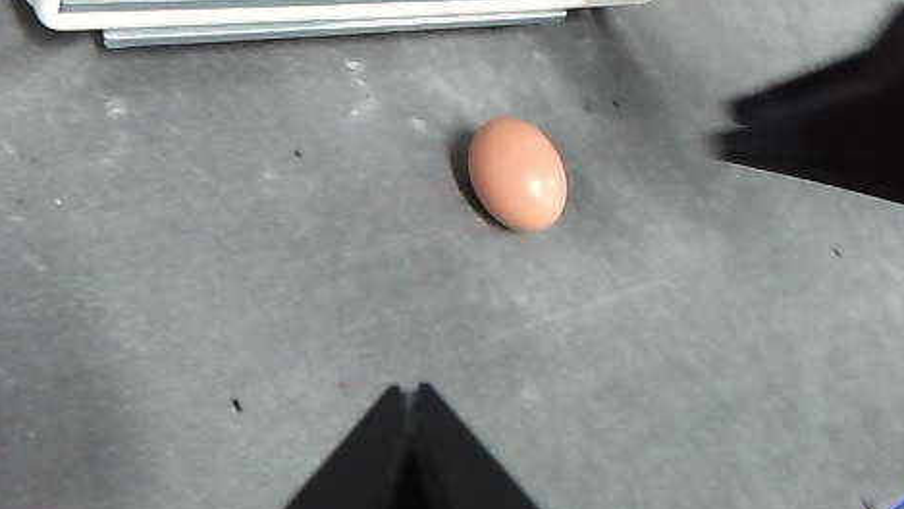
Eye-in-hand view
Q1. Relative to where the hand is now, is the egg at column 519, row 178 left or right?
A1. The answer is right.

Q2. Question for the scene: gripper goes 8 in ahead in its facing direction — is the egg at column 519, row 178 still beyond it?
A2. yes

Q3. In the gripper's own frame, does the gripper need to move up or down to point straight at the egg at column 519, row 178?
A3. It's down in the gripper's frame.

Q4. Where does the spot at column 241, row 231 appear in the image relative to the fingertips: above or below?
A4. The spot at column 241, row 231 appears above the fingertips in the image.

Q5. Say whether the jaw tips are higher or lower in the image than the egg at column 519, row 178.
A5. The jaw tips are lower in the image.

